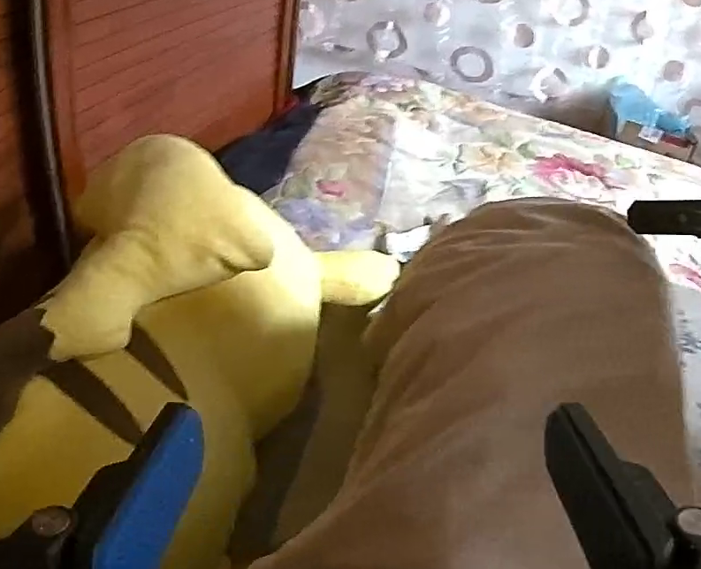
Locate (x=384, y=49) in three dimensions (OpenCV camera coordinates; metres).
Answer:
(0.117, -0.832, 1.817)

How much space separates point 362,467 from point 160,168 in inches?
10.39

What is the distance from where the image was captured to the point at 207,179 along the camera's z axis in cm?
37.1

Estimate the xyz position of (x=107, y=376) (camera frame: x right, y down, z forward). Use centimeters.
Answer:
(-14.0, 5.3, 29.1)

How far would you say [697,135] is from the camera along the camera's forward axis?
1680 mm

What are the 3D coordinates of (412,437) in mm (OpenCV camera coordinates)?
(20, 51, 178)

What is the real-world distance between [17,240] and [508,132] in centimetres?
97.3

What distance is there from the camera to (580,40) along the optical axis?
1.631 metres

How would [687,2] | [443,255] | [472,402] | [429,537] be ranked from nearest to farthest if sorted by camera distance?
[429,537] → [472,402] → [443,255] → [687,2]

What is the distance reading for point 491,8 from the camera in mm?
1647

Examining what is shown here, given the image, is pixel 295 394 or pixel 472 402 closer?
pixel 472 402

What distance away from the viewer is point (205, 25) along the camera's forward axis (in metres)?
0.719

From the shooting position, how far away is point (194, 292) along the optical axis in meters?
0.373

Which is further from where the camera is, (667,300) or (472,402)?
(667,300)

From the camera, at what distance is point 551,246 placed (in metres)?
0.252

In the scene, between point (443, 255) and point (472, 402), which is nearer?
point (472, 402)

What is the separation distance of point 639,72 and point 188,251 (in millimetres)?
1855

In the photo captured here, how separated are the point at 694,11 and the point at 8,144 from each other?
1993 millimetres

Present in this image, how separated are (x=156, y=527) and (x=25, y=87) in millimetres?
482

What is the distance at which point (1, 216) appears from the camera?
1.435ft

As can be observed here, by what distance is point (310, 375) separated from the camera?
1.557 feet

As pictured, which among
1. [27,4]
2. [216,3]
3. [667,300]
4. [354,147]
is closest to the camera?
[667,300]

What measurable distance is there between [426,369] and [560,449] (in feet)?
0.349
